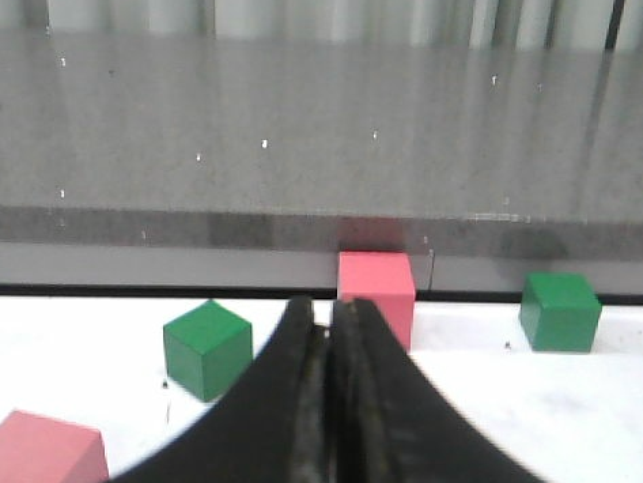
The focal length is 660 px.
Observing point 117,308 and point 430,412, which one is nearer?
point 430,412

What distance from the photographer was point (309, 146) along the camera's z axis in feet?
2.269

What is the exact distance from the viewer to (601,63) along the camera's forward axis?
102.9 cm

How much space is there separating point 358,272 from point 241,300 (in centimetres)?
12.4

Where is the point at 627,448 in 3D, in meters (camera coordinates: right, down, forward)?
(0.213, 0.143, 0.474)

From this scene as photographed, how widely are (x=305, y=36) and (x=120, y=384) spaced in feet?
2.493

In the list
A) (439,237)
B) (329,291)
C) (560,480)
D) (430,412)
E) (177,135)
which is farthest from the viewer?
(177,135)

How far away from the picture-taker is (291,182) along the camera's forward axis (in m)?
0.613

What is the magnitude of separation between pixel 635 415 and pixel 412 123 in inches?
15.48

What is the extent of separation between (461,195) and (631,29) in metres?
0.704

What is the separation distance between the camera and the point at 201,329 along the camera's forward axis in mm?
497

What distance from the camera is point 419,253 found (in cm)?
58.5

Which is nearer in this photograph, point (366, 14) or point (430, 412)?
point (430, 412)

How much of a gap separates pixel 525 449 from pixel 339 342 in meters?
0.402

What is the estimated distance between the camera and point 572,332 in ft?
1.796

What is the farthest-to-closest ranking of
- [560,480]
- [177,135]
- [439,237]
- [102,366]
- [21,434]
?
[177,135], [439,237], [102,366], [560,480], [21,434]

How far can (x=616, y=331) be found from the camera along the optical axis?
1.919 feet

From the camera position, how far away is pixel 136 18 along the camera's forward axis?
1.106 m

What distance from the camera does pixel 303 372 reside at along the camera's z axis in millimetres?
95

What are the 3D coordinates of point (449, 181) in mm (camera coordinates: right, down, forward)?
(121, -57, 626)

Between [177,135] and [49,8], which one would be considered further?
[49,8]

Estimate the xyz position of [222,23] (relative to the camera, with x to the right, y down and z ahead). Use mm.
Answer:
(-165, -361, 1093)

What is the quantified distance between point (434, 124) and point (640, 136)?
23.3 cm
